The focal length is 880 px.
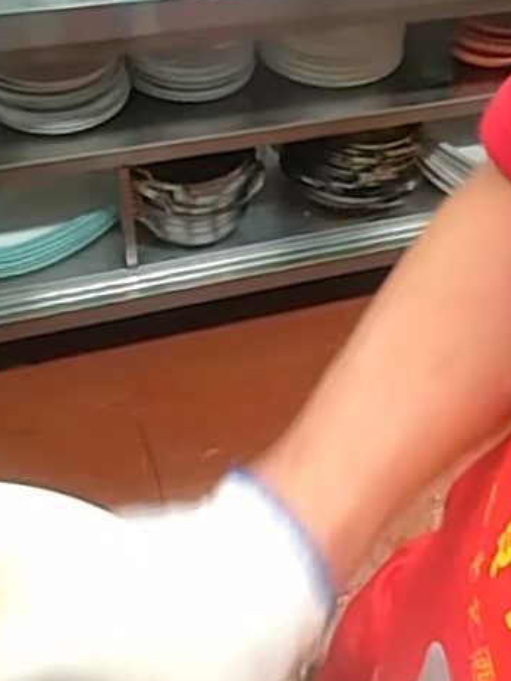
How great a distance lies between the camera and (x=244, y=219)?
1.722 m

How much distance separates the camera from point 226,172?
157.5 cm

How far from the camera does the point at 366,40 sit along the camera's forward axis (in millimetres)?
1494

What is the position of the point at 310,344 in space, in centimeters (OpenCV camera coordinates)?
(11.4, 0.6, 182.2)

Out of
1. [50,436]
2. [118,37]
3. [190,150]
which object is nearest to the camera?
[118,37]

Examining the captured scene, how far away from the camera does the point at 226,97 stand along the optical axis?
1.538m

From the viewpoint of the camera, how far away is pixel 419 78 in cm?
159.9

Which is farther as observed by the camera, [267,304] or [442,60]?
[267,304]

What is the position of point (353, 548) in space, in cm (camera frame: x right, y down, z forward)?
(3.8, 7.9, 34.5)

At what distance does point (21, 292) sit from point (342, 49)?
2.385 feet

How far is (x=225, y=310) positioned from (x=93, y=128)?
451 mm

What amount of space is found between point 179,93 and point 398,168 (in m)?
0.455

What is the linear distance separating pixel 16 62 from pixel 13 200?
48.2 centimetres

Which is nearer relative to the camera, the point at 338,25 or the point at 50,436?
the point at 338,25

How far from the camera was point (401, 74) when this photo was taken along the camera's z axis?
158.2 cm

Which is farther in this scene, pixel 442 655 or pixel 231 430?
pixel 231 430

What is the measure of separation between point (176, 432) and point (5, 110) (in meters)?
0.682

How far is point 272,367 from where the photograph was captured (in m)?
1.805

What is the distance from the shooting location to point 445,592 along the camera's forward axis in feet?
1.181

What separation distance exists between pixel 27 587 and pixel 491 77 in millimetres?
1390

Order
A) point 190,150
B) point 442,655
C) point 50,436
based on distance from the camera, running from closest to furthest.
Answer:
point 442,655 → point 190,150 → point 50,436

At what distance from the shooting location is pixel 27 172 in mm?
1497

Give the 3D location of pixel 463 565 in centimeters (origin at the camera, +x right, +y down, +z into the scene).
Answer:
(8.1, 8.7, 35.1)
